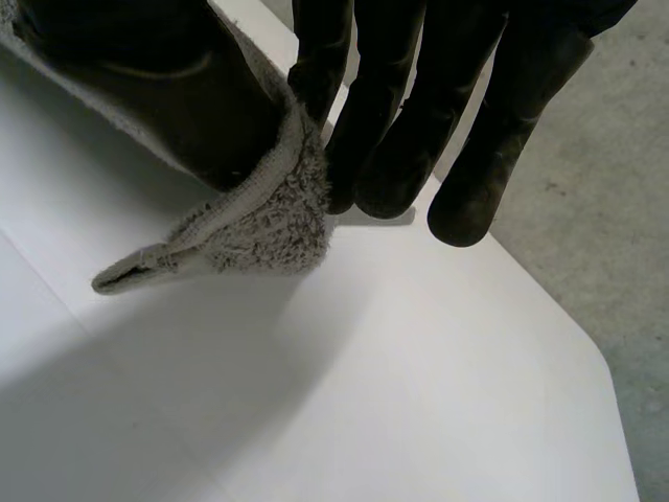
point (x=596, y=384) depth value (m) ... 0.51
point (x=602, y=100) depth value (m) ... 0.51
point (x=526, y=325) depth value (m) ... 0.49
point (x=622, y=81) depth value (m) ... 0.49
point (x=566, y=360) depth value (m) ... 0.49
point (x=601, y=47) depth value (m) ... 0.49
